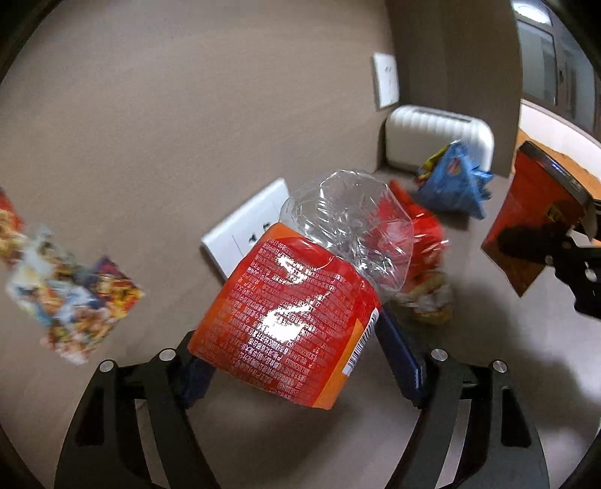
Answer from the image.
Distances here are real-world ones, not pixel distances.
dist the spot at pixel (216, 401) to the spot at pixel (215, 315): 13 cm
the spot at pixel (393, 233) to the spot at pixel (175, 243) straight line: 13 cm
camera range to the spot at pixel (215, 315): 7 cm
